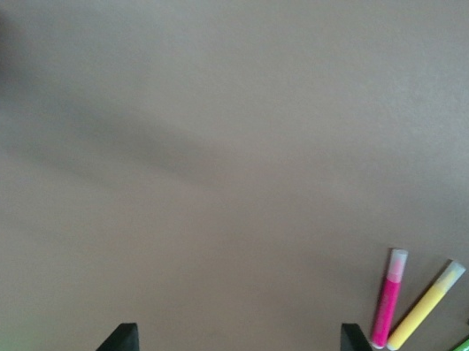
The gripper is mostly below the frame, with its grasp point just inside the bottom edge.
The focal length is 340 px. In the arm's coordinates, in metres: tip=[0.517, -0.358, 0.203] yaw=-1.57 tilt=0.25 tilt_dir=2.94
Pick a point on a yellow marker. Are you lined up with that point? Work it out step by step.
Yellow marker: at (455, 270)
Where the gripper would land: (260, 211)
Offset right in the picture ≈ 0.209 m
Offset up in the picture ≈ -0.068 m
Picture right, in the arm's axes = (cos(yaw), sin(yaw)) = (cos(-1.57), sin(-1.57)) = (0.001, -1.000)
Picture up, in the arm's axes = (-sin(yaw), cos(yaw)) = (1.000, 0.001)
Move = offset right * picture right + offset up * picture up = 0.209 * (0.001, -1.000) + (-0.068) * (1.000, 0.001) = (-0.068, -0.209) m
Goal = tip + move = (0.517, -0.358) + (-0.068, -0.209) = (0.449, -0.567) m
Distance to move = sqrt((-0.068)^2 + (-0.209)^2) = 0.220 m
Lined up (within 0.02 m)? 0.220 >= 0.02, so no
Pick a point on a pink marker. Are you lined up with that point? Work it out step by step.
Pink marker: at (392, 286)
Where the gripper would land: (260, 211)
Offset right in the picture ≈ 0.143 m
Offset up in the picture ≈ -0.087 m
Picture right, in the arm's axes = (cos(yaw), sin(yaw)) = (cos(-1.57), sin(-1.57)) = (0.001, -1.000)
Picture up, in the arm's axes = (-sin(yaw), cos(yaw)) = (1.000, 0.001)
Move = offset right * picture right + offset up * picture up = 0.143 * (0.001, -1.000) + (-0.087) * (1.000, 0.001) = (-0.087, -0.143) m
Goal = tip + move = (0.517, -0.358) + (-0.087, -0.143) = (0.430, -0.501) m
Distance to move = sqrt((-0.087)^2 + (-0.143)^2) = 0.167 m
Lined up (within 0.02 m)? 0.167 >= 0.02, so no
